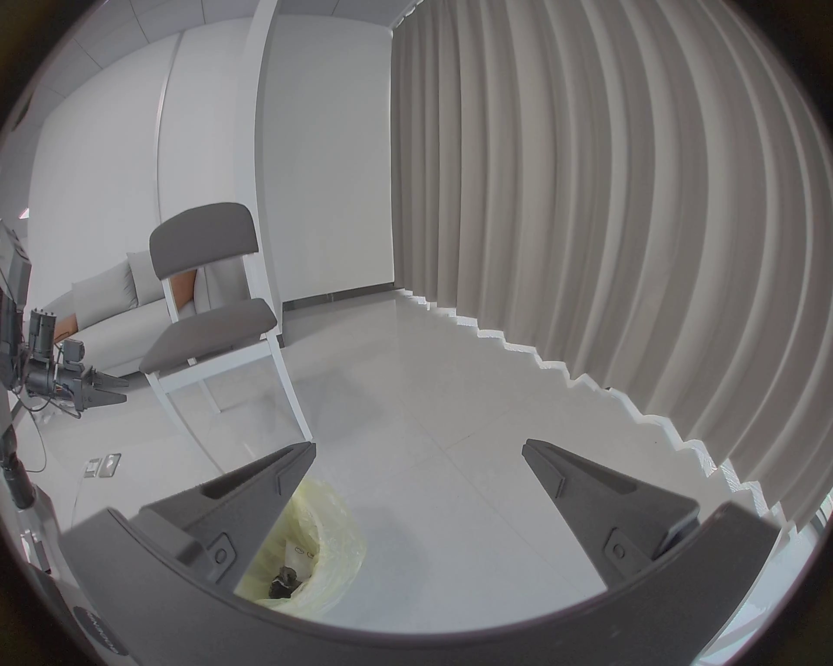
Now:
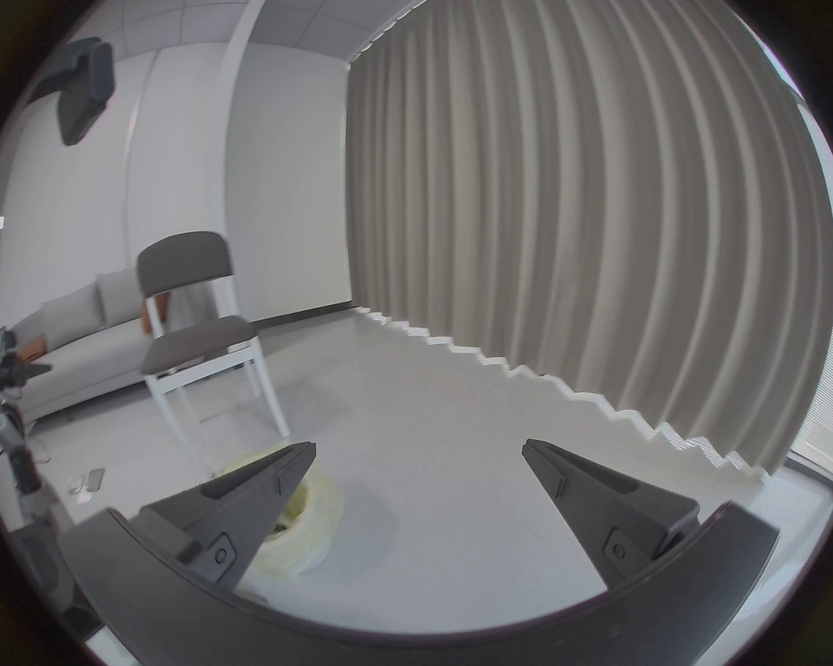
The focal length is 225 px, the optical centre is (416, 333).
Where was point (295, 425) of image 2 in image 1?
[319, 425]
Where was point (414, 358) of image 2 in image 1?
[461, 354]
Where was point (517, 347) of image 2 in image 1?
[584, 355]
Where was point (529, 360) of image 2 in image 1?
[595, 370]
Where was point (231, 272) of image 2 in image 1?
[256, 249]
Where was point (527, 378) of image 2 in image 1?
[590, 390]
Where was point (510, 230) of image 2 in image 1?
[588, 211]
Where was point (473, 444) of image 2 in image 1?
[526, 474]
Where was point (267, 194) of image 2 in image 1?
[305, 168]
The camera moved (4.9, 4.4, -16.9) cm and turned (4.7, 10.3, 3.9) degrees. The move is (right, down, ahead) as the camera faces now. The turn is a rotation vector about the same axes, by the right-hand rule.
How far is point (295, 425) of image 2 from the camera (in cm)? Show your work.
In image 1: (319, 425)
Lens distortion: too large to triangulate
Depth: about 82.0 cm
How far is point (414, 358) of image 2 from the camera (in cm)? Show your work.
In image 1: (461, 354)
Lens distortion: small
With the camera's turn undone = (461, 354) rotated by (-4.7, -10.3, -3.9) degrees = (422, 370)
Parallax in y = 370 - 358 = 12 px
Pixels from centre = 370 - 333 = 37 px
Depth = (focal length * move down - pixels from centre * move ahead) / parallax = (225 * 4.4 - 37 * (-16.9)) / 12 = (990 - (-625.3)) / 12 = 1615.3 / 12 = 134.6 cm
